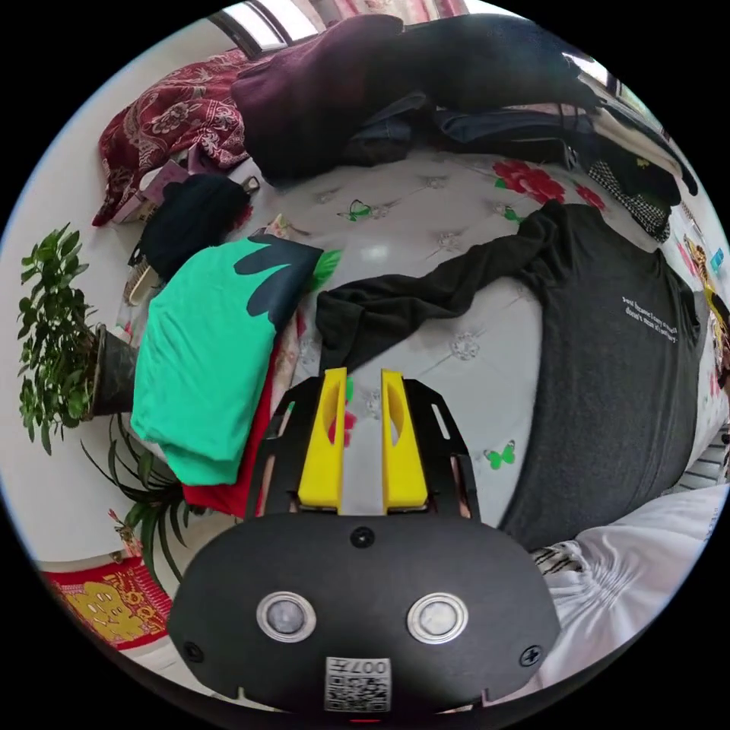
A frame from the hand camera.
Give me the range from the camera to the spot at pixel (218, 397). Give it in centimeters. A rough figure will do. 16 cm
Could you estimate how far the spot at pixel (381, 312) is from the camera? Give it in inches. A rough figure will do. 9 in
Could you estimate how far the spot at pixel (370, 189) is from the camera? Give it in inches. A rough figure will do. 11 in
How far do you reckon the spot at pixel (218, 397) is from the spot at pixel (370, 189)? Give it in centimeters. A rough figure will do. 36 cm
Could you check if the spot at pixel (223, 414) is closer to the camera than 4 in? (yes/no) no
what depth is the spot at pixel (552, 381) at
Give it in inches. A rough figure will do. 7 in
